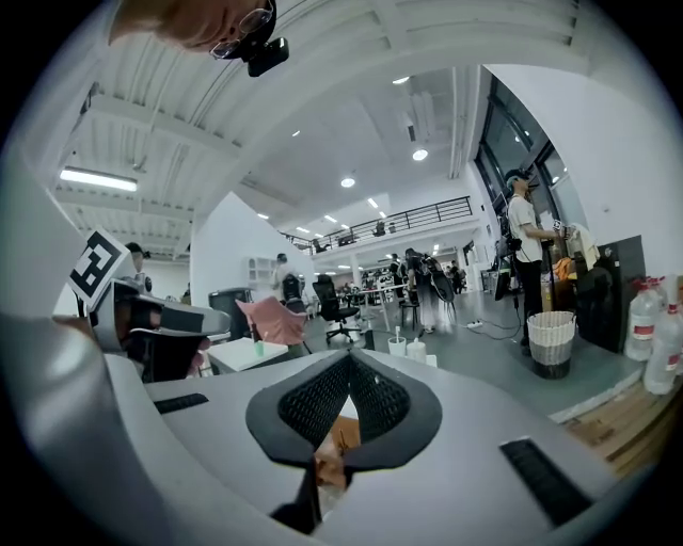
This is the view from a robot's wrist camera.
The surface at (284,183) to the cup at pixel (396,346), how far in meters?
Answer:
7.32 m
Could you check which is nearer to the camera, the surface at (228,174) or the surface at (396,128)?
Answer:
the surface at (228,174)
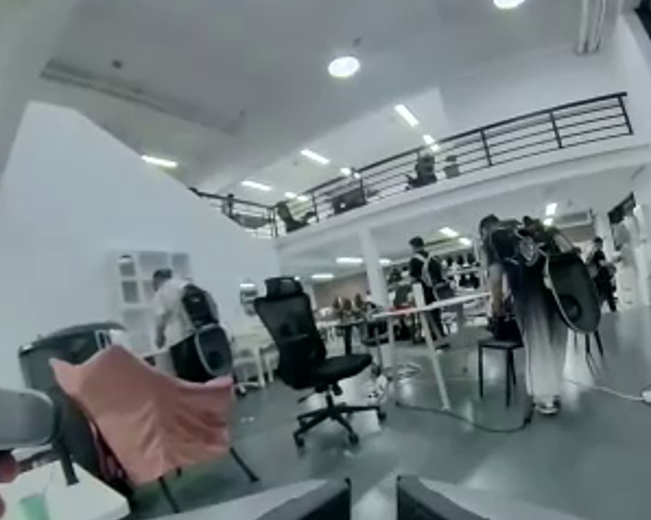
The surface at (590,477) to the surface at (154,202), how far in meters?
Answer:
4.76 m
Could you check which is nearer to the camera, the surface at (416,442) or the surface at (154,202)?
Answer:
the surface at (416,442)
